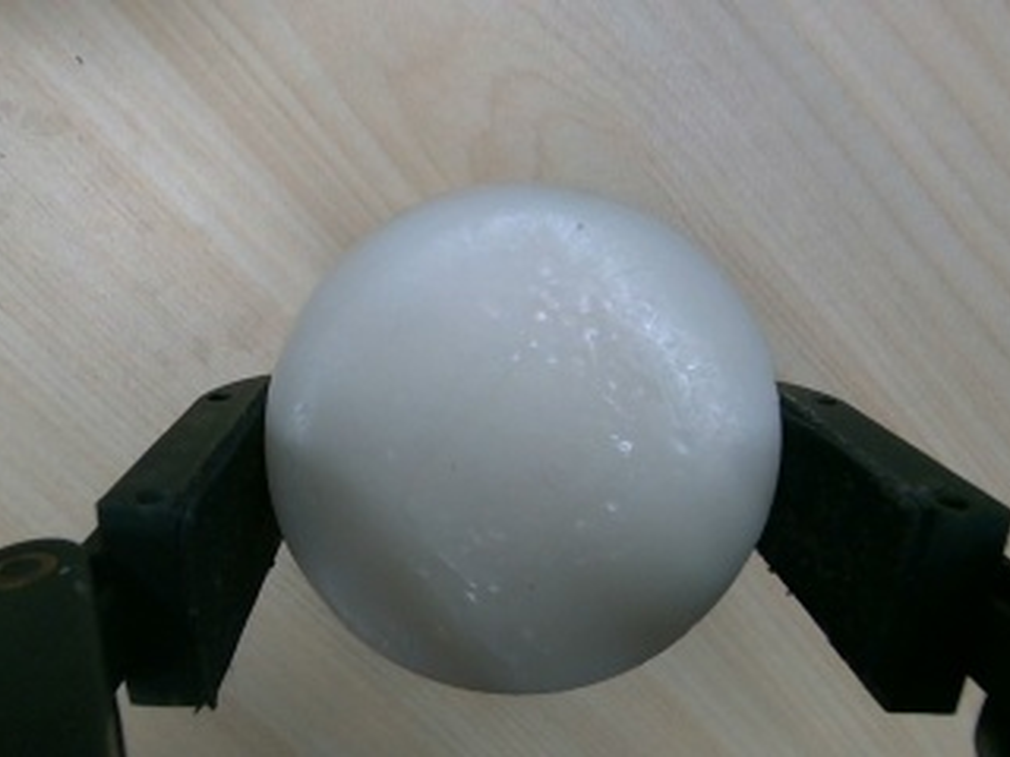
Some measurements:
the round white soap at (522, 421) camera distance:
7.2 cm.
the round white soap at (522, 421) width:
5.8 cm.
